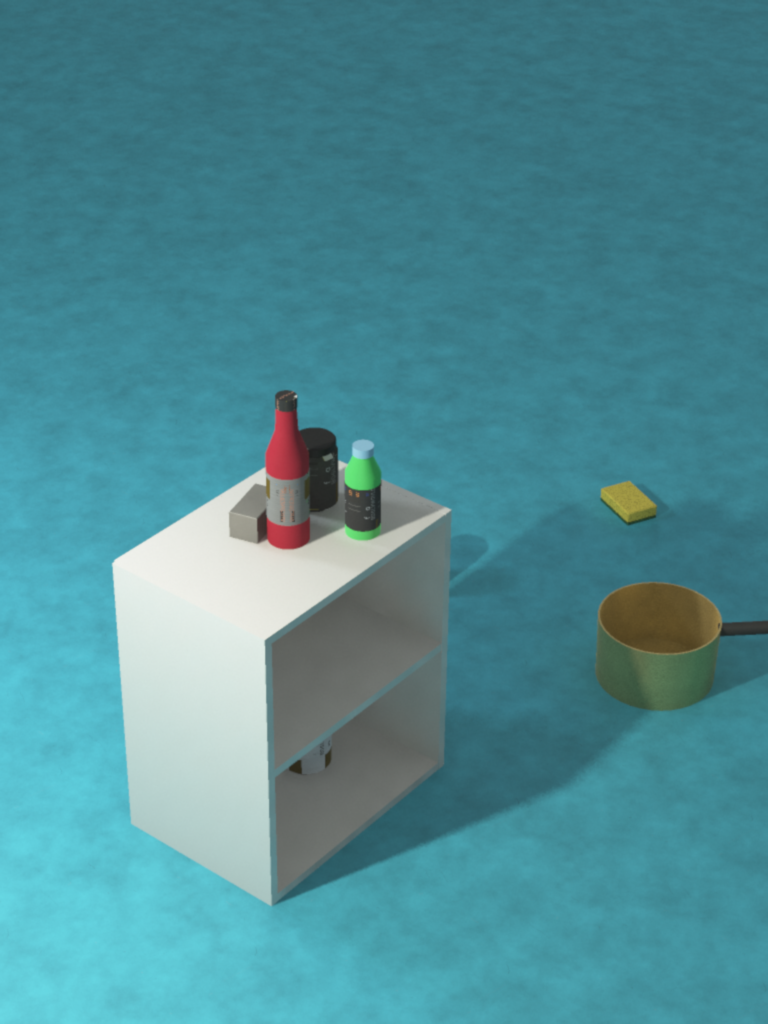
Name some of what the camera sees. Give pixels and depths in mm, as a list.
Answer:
- block (249,516): 3033 mm
- bottle (363,493): 3018 mm

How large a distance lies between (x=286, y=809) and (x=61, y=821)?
0.338m

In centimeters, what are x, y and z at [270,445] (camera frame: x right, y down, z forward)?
(-15.5, -9.1, 297.4)

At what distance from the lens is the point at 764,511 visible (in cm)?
400.2

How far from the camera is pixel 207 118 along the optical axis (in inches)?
216.49

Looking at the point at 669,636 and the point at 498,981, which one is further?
the point at 669,636

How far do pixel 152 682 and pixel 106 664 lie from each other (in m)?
0.542

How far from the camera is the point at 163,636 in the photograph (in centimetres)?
300.6

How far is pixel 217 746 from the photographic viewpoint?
3.037 metres

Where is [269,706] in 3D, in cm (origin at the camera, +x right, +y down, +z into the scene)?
(-15.4, 26.2, 293.0)

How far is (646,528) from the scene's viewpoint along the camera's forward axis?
395.1 centimetres

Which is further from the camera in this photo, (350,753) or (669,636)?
(669,636)

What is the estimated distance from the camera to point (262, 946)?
10.025ft

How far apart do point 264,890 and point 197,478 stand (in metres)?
1.150

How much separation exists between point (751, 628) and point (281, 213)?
6.426 ft

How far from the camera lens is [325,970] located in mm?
3018

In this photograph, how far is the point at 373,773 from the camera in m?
3.350

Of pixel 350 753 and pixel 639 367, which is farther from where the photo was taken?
pixel 639 367
